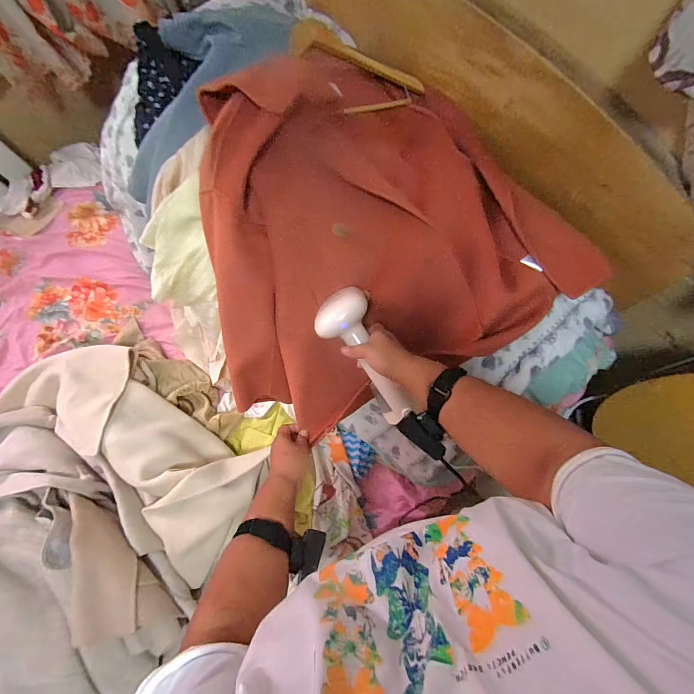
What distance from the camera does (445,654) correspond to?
22.0 centimetres

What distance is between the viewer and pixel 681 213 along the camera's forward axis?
0.559 m

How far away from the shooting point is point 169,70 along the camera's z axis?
0.647m

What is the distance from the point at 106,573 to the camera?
0.637m

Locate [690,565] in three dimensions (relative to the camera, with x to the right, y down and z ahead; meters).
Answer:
(0.189, 0.120, 0.191)

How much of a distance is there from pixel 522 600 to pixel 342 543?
0.615 m

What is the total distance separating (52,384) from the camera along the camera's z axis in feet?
2.704

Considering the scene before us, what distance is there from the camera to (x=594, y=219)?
0.677 metres

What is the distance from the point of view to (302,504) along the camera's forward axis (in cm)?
79.8

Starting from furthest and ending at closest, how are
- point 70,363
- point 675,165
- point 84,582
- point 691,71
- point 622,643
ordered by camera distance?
point 70,363 > point 84,582 > point 675,165 > point 691,71 > point 622,643

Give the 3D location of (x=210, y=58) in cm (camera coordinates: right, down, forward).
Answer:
(-24.4, -51.6, 62.0)

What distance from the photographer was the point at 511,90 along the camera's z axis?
0.620 meters

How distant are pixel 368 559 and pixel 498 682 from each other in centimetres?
16.6

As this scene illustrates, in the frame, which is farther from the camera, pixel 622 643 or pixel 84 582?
pixel 84 582

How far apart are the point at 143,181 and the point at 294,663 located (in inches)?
30.12

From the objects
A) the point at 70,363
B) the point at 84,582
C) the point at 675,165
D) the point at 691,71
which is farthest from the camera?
the point at 70,363

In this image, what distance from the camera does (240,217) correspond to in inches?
22.57

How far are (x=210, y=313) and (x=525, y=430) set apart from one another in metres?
0.618

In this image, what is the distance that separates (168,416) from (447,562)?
0.708 m

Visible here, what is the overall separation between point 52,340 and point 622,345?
4.851 ft

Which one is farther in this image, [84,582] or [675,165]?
[84,582]

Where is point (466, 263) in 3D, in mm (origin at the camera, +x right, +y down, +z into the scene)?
(204, -142, 590)

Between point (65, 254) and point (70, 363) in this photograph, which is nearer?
point (70, 363)
